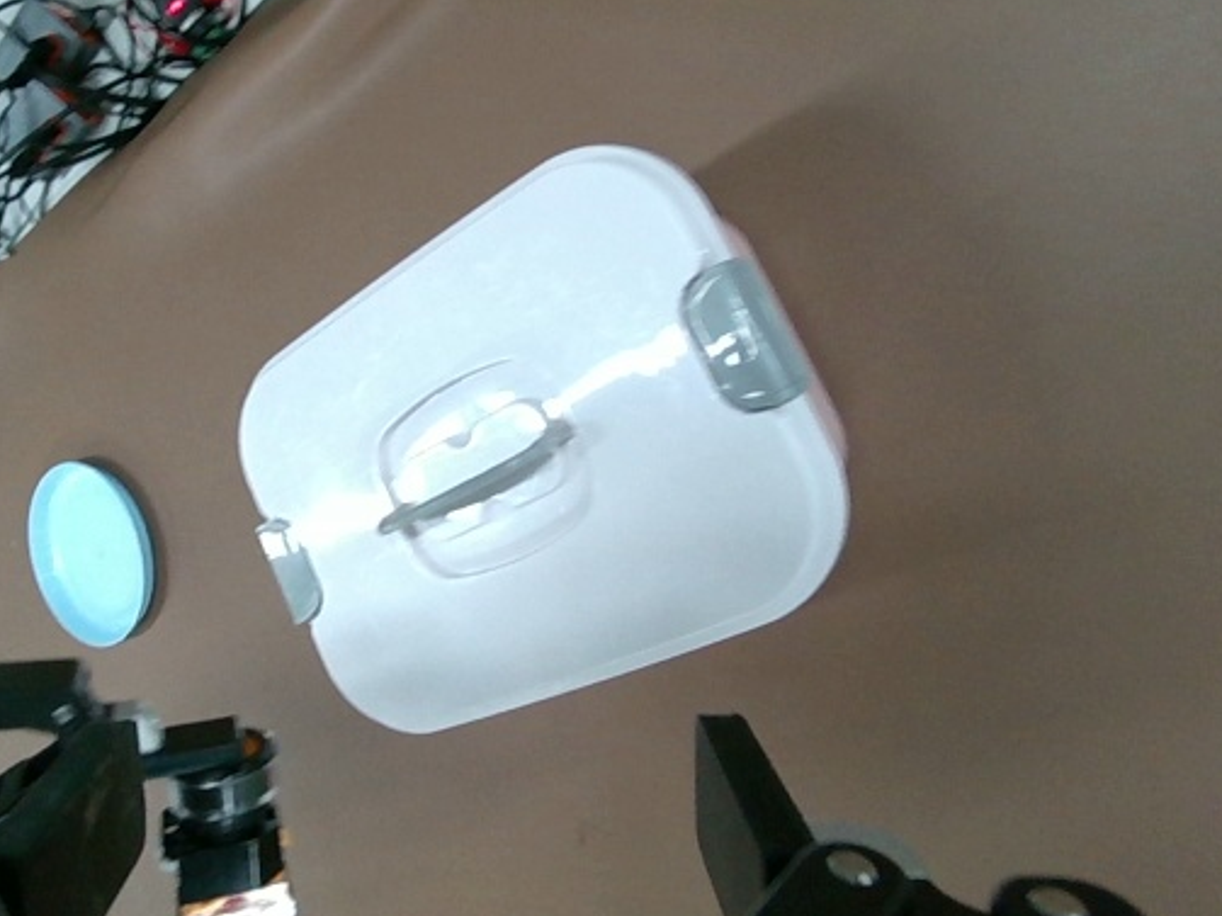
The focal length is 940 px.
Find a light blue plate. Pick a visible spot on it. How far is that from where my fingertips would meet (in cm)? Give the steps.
Where the fingertips would meet: pixel (420, 734), depth ≈ 16.4 cm
Light blue plate: pixel (91, 545), depth ≈ 91.7 cm
Forward = object depth − fingertip depth = 91.7 − 16.4 = 75.3 cm
Right of the fingertips ≈ -37.2 cm
Down from the fingertips ≈ 9.0 cm
Distance = √(forward² + right² + down²) = √(75.3² + (-37.2)² + 9.0²) = 84.5 cm
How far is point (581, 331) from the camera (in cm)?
44.6
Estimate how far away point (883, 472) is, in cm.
52.8
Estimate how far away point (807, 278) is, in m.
0.54
